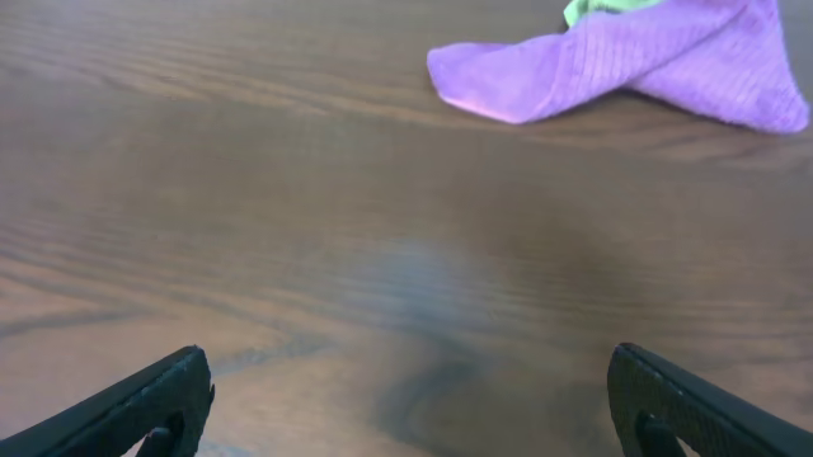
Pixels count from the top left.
fingertip-to-cloth @ (x=692, y=51) lateral offset (mm; count left as positive)	-233
the cloth @ (x=692, y=51) approach depth from the jaw tips (mm)	289
the cloth @ (x=692, y=51) height off gripper centerline, wrist view (mm; positive means up)	63
